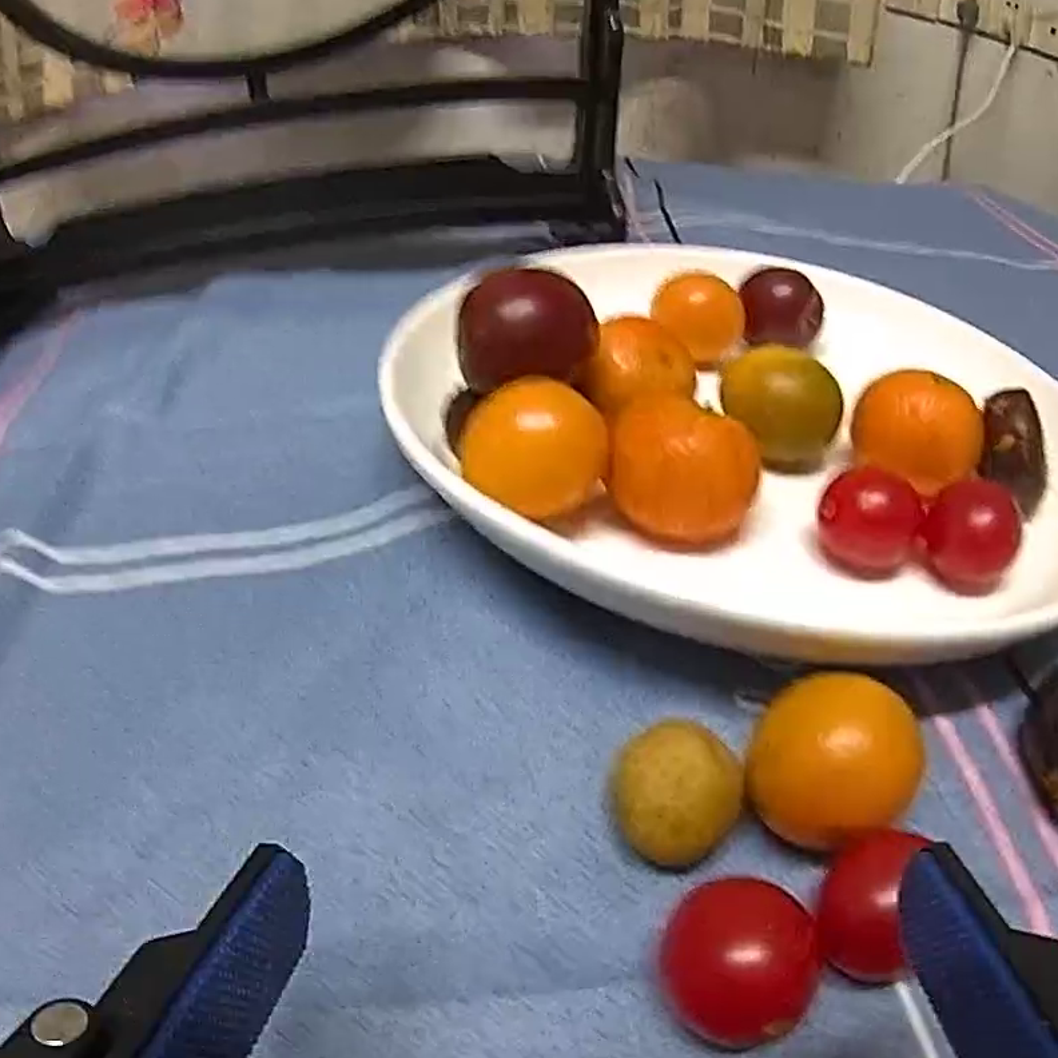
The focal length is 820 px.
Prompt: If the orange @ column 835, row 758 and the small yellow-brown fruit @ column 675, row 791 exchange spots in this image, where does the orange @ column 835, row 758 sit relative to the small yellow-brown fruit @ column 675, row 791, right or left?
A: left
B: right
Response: A

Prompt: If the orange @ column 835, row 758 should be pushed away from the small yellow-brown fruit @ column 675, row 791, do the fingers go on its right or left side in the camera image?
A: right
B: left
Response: B

